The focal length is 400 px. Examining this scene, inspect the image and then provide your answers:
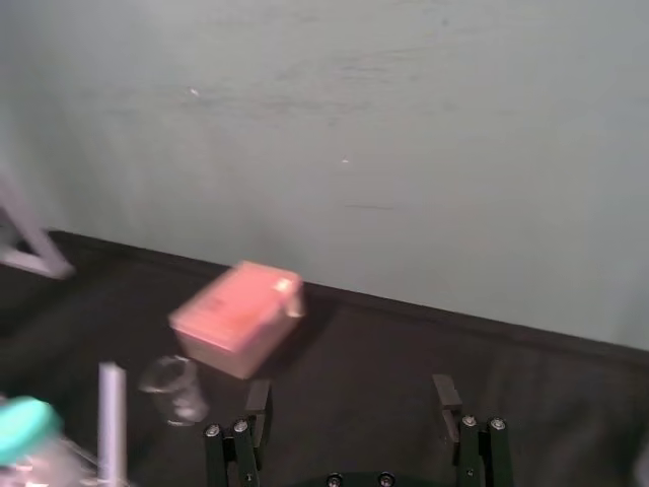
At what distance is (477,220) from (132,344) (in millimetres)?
538

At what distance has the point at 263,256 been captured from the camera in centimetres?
95.2

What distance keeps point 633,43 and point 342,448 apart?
0.55 m

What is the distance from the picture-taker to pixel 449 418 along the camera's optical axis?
0.500 feet

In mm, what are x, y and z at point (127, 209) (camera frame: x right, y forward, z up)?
(-562, 1109, 113)

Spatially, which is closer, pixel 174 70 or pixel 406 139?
pixel 406 139

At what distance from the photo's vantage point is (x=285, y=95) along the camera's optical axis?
703 mm

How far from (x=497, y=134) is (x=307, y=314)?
381 mm

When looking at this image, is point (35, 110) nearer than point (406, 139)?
No

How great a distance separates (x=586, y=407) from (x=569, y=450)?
0.05m

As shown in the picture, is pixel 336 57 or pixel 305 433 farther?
pixel 336 57

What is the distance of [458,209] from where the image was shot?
66.6cm

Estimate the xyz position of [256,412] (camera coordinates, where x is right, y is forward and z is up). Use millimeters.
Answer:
(-28, 156, -64)

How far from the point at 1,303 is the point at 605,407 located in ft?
2.42

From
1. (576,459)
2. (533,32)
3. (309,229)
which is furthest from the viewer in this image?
(309,229)

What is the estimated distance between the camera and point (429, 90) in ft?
1.94

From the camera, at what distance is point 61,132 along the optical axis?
1.06m

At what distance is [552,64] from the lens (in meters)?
0.51

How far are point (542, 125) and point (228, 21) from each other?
53.1 cm

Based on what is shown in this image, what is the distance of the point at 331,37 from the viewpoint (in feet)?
2.02

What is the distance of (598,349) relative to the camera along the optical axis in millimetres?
364

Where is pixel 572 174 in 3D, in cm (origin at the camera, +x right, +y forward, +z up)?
(34.6, 56.1, 10.8)

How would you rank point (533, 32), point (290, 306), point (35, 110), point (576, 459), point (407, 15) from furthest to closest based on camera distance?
point (35, 110)
point (407, 15)
point (533, 32)
point (290, 306)
point (576, 459)
